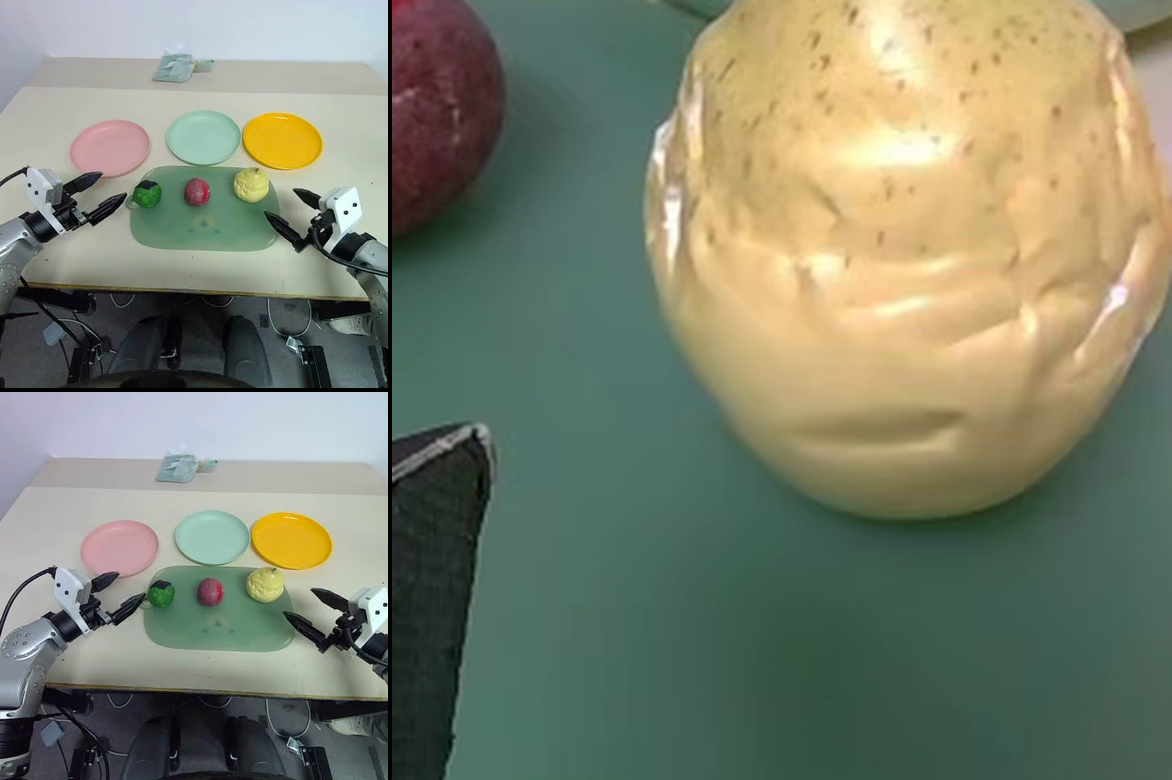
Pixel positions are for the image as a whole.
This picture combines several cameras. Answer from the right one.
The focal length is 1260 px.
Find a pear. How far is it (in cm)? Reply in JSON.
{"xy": [906, 207], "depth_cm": 14.0}
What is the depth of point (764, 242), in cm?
14.7
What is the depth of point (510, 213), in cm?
24.4
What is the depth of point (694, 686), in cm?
16.7
